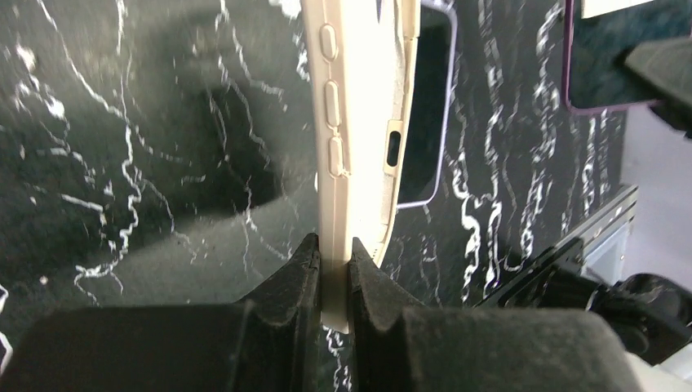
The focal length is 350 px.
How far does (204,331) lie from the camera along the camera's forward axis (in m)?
0.032

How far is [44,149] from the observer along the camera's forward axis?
0.516 ft

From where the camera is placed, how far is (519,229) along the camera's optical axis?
1.351ft

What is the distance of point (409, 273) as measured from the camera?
1.039 ft

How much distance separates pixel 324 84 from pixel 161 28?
0.451 feet

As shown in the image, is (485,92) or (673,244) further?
(673,244)

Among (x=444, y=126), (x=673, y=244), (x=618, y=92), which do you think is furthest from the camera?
(x=673, y=244)

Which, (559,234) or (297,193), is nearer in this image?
(297,193)

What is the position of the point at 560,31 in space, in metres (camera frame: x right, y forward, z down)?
(0.238, 0.375, -0.181)

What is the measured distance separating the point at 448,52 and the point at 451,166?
0.320ft

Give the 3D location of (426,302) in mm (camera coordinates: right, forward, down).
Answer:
(84, 341, 100)

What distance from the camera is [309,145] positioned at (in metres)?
0.233

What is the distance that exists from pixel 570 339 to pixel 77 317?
4.6 cm

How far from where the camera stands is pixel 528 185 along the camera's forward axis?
404 mm

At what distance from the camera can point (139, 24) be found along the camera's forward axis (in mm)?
168

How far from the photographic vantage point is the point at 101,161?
0.559 ft

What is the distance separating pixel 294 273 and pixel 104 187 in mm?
131

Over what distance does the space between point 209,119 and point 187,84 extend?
2.1cm

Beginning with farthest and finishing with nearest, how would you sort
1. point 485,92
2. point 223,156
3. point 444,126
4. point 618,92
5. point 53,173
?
point 485,92 > point 444,126 > point 618,92 > point 223,156 > point 53,173

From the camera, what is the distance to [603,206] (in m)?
0.547

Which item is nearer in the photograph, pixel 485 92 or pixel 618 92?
pixel 618 92

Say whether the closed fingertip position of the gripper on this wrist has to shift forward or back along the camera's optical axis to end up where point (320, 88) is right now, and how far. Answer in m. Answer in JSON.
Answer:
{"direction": "back", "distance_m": 0.067}

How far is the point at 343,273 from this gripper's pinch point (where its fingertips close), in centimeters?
4.2

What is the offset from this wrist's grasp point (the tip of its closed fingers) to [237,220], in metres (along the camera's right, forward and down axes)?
(-0.060, 0.066, -0.005)

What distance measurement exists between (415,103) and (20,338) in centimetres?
26.8

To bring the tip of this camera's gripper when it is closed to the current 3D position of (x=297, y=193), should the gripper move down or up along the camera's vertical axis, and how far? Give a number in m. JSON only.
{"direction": "up", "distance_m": 0.021}

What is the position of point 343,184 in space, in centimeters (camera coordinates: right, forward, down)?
(0.1, 9.5, -0.4)
